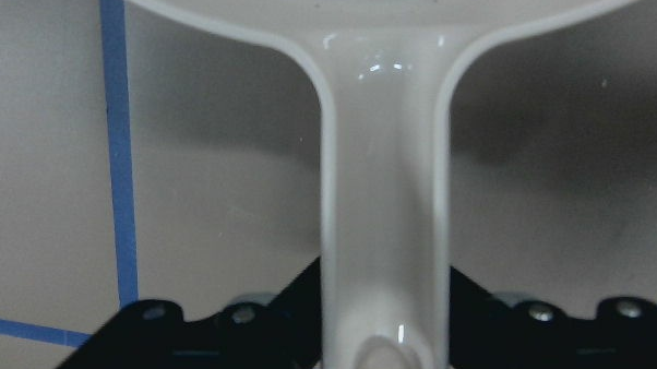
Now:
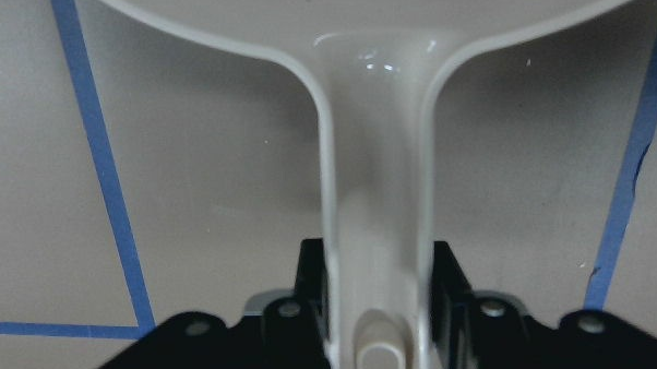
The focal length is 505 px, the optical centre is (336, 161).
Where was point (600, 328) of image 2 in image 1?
on the gripper
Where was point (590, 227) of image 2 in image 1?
[651, 282]
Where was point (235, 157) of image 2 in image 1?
[262, 153]
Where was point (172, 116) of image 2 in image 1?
[202, 99]
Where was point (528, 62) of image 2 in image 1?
[600, 84]
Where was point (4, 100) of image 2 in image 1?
[24, 61]
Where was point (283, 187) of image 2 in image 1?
[310, 193]
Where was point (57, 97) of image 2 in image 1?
[81, 63]
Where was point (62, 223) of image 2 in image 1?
[60, 205]
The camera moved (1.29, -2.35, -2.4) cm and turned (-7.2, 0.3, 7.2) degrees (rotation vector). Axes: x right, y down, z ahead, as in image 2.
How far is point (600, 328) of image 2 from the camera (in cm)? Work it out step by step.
In image 1: it moves with the camera, so can't triangulate
Depth by eye ≈ 9.9 cm
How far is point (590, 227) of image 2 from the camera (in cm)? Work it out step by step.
In image 1: (651, 282)
Lens distortion: small
With the camera's turn undone = (651, 282) rotated by (7.2, -0.3, -7.2) degrees = (651, 177)
Disparity in x = 651 − 590 = 61 px
Pixels from centre = 651 − 336 = 315 px
Depth = (focal length × move right − pixels from centre × move ahead) / disparity = (505 × 1.29 − 315 × (-2.4)) / 61 = (651.45 − (-756)) / 61 = 1407.45 / 61 = 23.1 cm
